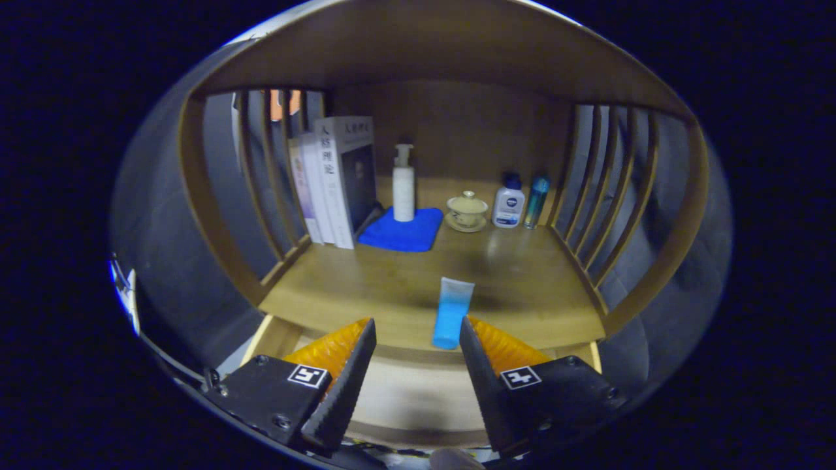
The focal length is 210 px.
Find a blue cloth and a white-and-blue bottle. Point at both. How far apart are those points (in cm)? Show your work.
Blue cloth: pixel (396, 235), depth: about 38.9 cm
White-and-blue bottle: pixel (509, 203), depth: about 41.4 cm
Offset in the image plane: about 24.7 cm
Depth offset = 41.4 - 38.9 = 2.5 cm
Distance = sqrt(offset in the image plane^2 + depth offset^2) = sqrt(24.7^2 + 2.5^2) = 24.8 cm
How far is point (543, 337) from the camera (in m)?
0.205
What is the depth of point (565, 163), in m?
0.355
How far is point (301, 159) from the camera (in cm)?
27.8
